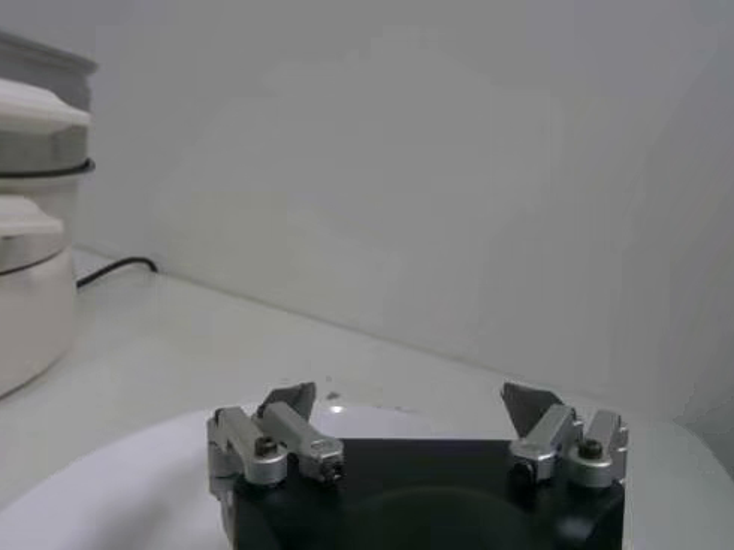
In three-dimensional space, how far apart are the spot at pixel column 652, row 393 and the spot at pixel column 725, row 380? Measure in centimeters.
Answer: 6.7
Let me check the distance from the spot at pixel column 671, row 353 to the spot at pixel column 355, row 115. Measure in centimeters.
Answer: 39.7
How far into the scene is the spot at pixel column 76, row 422, counting from the camera? Measure in centimeters.
Answer: 32.2
Quick one: depth of the spot at pixel column 486, row 153? Measure in centimeters.
Answer: 47.6
does the camera sit more than 67 cm from the spot at pixel column 725, row 380
True or false?
Answer: false
From where this photo was taken, how far away is the spot at pixel column 652, row 393? Measure in centimeters.
Answer: 48.0
distance from camera to the spot at pixel column 671, row 353? Measure in centimeters.
Answer: 46.6
Estimate the camera's range to the spot at pixel column 355, row 115. Measure in centimeters.
Answer: 50.8
